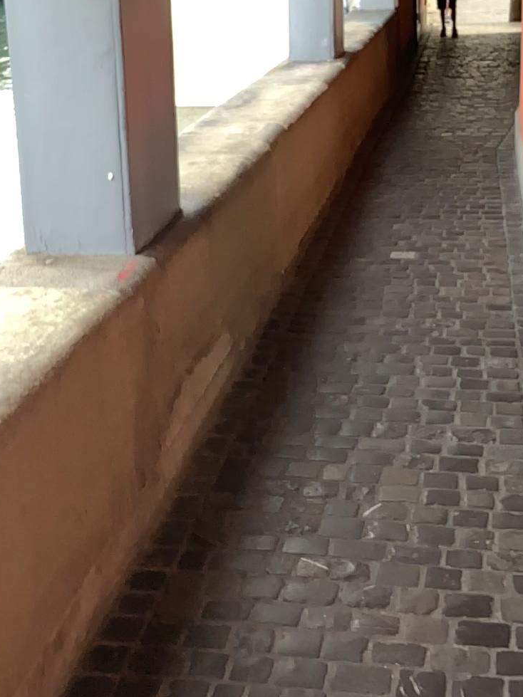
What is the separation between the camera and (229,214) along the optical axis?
375 centimetres

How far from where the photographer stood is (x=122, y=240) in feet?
9.71

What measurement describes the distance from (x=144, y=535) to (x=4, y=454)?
863mm

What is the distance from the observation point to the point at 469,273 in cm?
466

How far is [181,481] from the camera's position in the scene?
3.14m

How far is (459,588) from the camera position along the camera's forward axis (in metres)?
2.59

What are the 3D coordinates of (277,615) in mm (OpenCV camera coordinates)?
(36, 583, 2546)

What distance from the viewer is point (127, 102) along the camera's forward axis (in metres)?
2.91

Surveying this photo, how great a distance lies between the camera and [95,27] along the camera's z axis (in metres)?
2.77

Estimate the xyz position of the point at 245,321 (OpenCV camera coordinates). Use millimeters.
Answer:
(-55, -95, 3963)

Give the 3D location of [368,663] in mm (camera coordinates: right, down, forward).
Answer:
(219, 642, 2372)

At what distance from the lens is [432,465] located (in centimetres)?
315

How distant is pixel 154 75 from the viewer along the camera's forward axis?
3.04 meters
